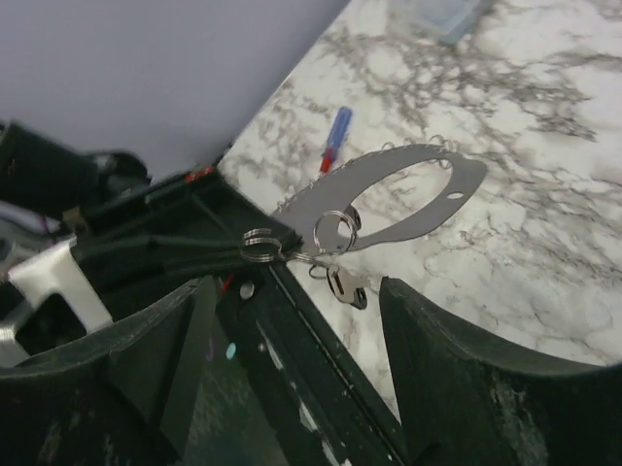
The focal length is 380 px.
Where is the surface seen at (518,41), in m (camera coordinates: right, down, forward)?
(0.278, -0.264, 0.511)

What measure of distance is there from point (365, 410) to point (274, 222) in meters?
0.340

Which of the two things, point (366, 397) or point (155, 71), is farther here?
point (155, 71)

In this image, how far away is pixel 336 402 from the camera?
483mm

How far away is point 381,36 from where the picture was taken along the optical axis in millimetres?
671

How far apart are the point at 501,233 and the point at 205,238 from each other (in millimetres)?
356

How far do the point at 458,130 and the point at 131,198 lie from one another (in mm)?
436

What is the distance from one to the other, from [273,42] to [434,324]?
82.3cm

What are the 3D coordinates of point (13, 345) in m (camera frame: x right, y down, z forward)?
(-0.158, 0.057, 0.197)

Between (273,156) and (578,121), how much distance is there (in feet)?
1.581

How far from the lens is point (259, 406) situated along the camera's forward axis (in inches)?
21.45

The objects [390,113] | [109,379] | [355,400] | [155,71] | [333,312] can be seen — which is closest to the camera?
[109,379]

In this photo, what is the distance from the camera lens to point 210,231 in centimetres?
22.2

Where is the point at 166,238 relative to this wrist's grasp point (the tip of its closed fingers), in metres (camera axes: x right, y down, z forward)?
(-0.077, -0.018, 0.066)

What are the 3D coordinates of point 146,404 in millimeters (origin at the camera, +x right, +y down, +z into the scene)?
(-37, 37, 83)

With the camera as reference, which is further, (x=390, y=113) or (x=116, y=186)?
(x=390, y=113)

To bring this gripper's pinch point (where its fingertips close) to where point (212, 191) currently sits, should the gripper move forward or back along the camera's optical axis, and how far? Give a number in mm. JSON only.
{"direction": "forward", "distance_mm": 100}

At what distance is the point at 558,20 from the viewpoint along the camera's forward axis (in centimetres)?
48.8

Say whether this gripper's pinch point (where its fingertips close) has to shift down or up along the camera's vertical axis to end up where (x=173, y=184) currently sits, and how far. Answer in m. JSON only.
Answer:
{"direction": "up", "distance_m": 0.052}

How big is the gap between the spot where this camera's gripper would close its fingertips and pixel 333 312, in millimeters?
394

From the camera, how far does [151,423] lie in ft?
0.280

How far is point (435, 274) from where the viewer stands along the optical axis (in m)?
0.466

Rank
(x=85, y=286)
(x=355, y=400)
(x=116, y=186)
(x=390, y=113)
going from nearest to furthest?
(x=85, y=286)
(x=116, y=186)
(x=355, y=400)
(x=390, y=113)

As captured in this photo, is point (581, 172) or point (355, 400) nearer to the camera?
point (581, 172)

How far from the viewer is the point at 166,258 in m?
0.219

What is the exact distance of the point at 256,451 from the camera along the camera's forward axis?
52.3cm

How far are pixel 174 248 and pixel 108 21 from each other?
2.008ft
